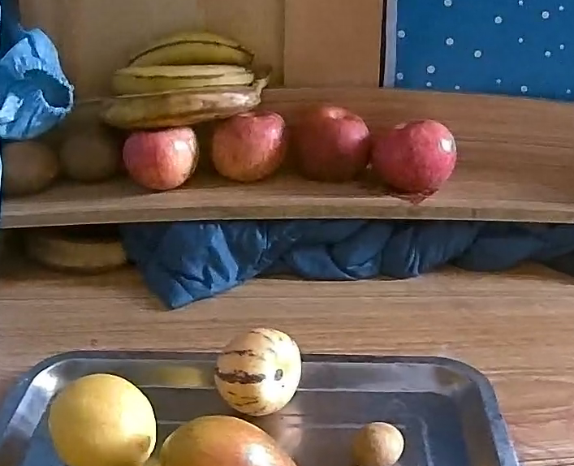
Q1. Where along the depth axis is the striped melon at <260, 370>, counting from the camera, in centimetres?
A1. Roughly 32.3 cm from the viewpoint.

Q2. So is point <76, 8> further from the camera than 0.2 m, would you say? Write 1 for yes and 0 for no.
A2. 1

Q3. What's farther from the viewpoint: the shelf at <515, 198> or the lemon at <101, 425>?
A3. The shelf is more distant.

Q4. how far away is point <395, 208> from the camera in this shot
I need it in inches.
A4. About 18.4 in from the camera.

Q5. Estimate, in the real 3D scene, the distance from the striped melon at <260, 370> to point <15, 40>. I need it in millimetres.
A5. Looks like 406 mm.

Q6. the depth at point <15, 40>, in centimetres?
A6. It's roughly 51.5 cm from the lens.

